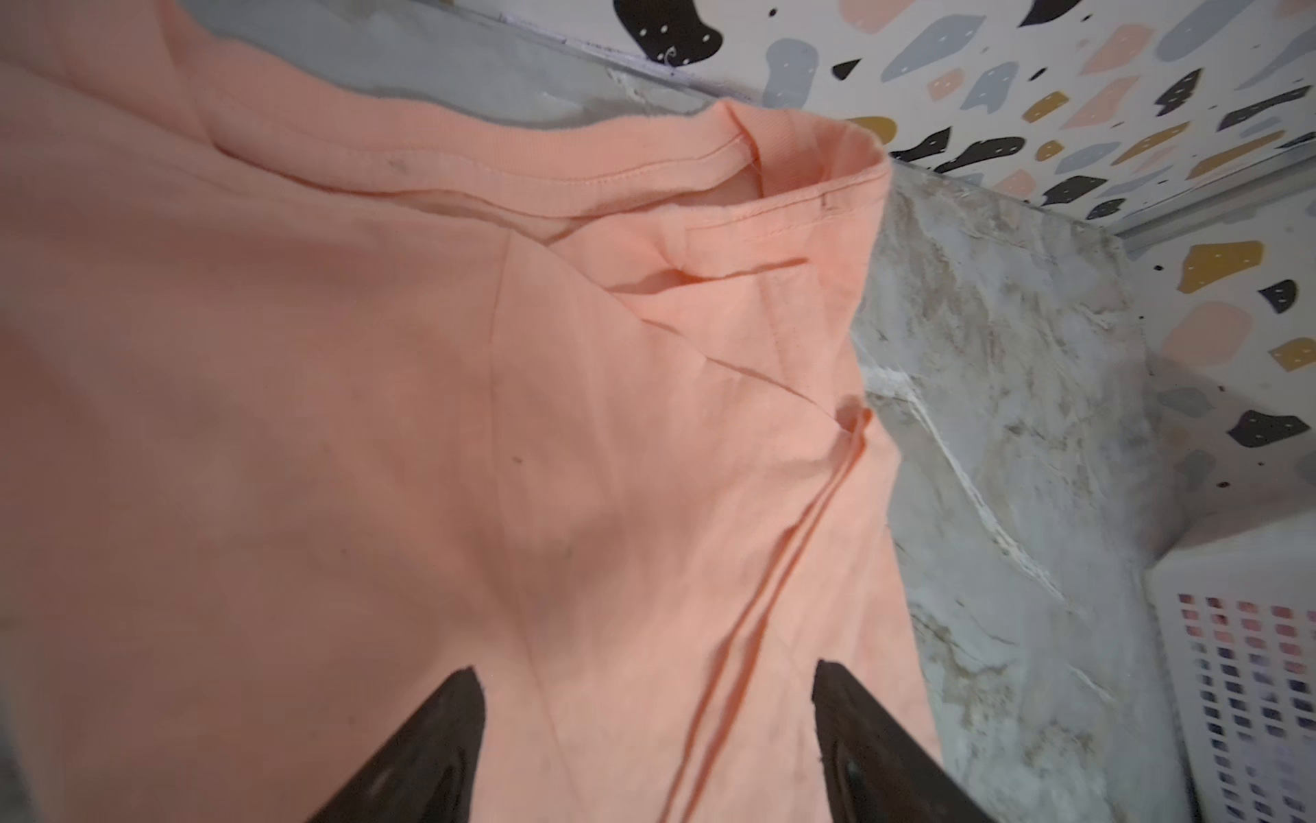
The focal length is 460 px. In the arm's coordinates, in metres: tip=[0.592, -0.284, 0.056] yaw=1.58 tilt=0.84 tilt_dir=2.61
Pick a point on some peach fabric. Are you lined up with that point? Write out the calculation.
Peach fabric: at (432, 384)
Going straight down, the gripper lands at: (581, 663)
Error right in the picture ≈ -0.042 m
Error up in the picture ≈ 0.064 m
Picture right, in the arm's axes = (cos(yaw), sin(yaw)) = (cos(1.58), sin(1.58)) = (-0.009, 1.000)
Picture up, in the arm's axes = (-sin(yaw), cos(yaw)) = (-1.000, -0.009)
Move = error right × picture right + error up × picture up = -0.042 × (-0.009, 1.000) + 0.064 × (-1.000, -0.009) = (-0.064, -0.043) m
Target = tip + move = (0.592, -0.284) + (-0.064, -0.043) = (0.528, -0.327) m
Length of the move = √((-0.064)² + (-0.043)²) = 0.077 m
Lined up (within 0.02 m)? 0.077 ≥ 0.02, so no
